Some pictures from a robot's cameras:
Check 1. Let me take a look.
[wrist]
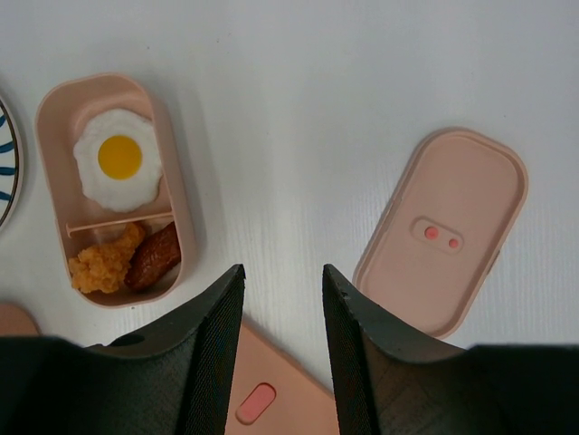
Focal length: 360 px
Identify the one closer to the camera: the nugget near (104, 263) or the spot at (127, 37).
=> The nugget near (104, 263)
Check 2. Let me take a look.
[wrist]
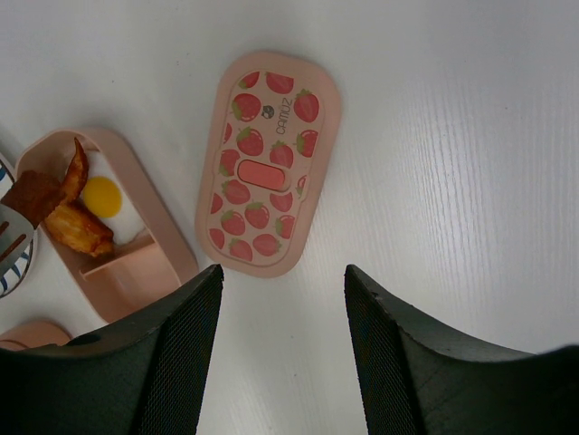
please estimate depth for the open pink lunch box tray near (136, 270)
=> 0.357 meters
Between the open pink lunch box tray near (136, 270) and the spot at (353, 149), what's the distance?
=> 0.243 meters
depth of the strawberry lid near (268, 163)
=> 0.295 meters
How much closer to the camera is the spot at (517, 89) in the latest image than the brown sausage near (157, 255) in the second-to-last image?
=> 0.054 meters
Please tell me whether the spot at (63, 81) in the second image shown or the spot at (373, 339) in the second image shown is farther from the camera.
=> The spot at (63, 81) in the second image shown
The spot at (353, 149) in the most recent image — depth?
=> 0.286 meters
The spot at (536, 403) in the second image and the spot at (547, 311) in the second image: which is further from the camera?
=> The spot at (547, 311) in the second image
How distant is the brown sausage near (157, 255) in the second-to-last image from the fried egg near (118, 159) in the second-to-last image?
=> 0.096 meters
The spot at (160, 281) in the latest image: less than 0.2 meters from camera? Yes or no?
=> No
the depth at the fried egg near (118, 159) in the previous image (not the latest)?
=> 0.318 meters
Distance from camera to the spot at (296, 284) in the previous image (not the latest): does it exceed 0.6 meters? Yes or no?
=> No
